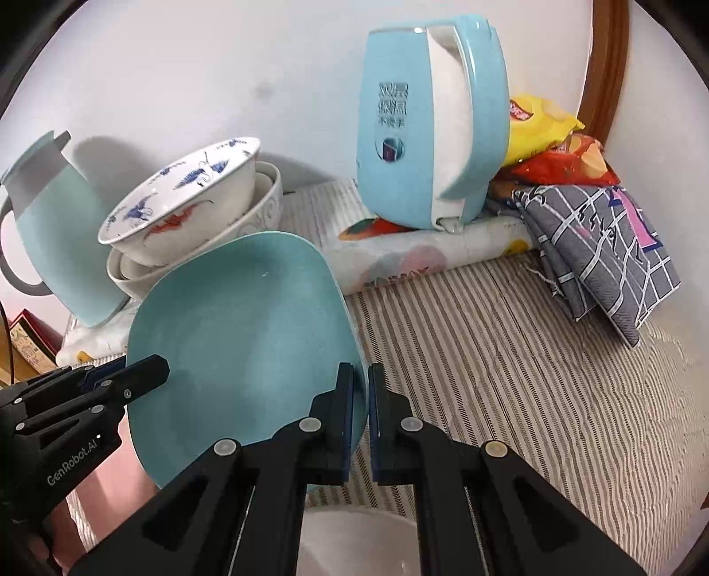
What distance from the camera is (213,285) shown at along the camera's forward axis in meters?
0.158

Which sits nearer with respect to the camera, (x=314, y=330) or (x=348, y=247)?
(x=314, y=330)

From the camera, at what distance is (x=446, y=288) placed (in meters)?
0.236

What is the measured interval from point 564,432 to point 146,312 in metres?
0.319

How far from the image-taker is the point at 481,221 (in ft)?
0.805

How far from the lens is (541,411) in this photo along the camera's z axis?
16.7cm

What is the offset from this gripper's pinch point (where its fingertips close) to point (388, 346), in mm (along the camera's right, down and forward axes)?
(21, -2, 79)

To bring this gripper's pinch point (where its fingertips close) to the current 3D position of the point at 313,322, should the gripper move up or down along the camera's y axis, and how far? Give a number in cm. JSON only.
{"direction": "up", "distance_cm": 2.5}

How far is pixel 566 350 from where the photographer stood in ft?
0.634

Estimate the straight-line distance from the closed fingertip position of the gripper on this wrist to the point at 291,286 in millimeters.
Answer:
65

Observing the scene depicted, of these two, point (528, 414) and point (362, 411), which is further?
point (528, 414)

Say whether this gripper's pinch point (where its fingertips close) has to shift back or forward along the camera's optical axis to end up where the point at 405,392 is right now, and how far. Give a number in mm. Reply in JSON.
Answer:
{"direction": "forward", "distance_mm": 59}

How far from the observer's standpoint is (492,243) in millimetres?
230

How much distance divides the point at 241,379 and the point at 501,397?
0.182 metres

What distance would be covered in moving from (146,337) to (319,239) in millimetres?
192

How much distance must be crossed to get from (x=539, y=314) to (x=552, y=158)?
0.213 m

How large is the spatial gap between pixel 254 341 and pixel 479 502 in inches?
5.34

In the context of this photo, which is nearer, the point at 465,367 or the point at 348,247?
the point at 465,367

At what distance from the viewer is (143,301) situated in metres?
0.136

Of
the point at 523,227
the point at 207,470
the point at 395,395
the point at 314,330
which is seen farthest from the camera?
the point at 523,227

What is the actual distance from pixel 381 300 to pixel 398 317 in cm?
2.1

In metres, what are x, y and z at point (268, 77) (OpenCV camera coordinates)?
(-0.101, -0.247, 0.213)

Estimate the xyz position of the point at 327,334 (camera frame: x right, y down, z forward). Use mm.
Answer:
(-16, 17, 138)

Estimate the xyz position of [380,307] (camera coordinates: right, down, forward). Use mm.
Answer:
(17, 5, 228)

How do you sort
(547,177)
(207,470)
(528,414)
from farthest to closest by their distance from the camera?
(547,177) > (528,414) > (207,470)

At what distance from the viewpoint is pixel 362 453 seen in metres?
0.165

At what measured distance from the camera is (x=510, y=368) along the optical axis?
0.191 m
